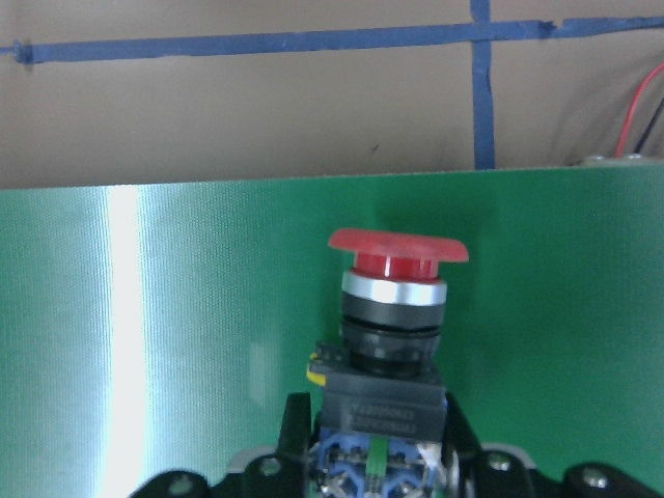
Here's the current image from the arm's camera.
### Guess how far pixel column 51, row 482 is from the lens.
~178 millimetres

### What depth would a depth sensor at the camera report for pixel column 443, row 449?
~137 millimetres

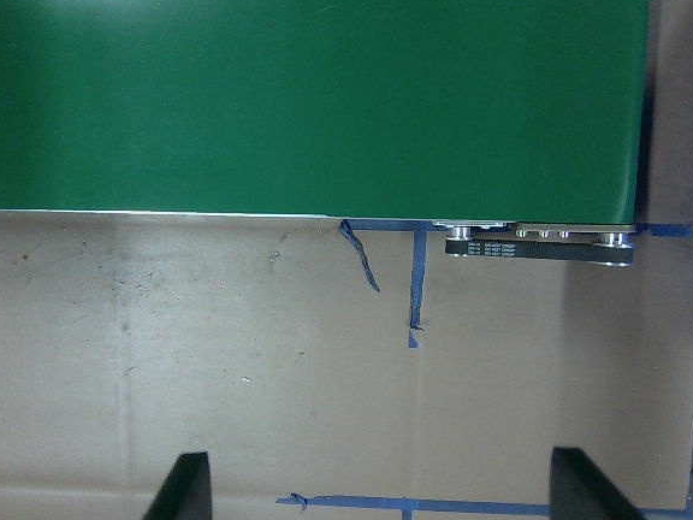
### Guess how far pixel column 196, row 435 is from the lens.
~482 millimetres

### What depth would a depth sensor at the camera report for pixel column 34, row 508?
~495 millimetres

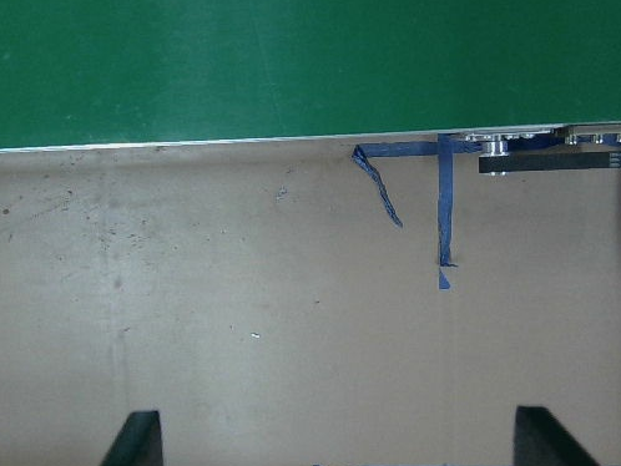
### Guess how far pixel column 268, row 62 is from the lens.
~342 millimetres

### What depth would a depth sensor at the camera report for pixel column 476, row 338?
~429 millimetres

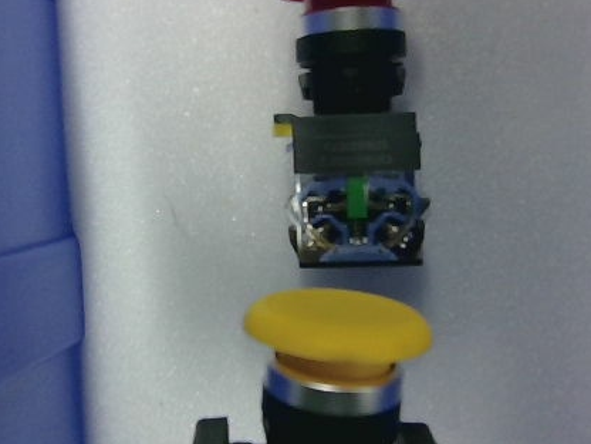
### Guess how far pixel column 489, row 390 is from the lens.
~204 millimetres

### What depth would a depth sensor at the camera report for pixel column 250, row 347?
~206 millimetres

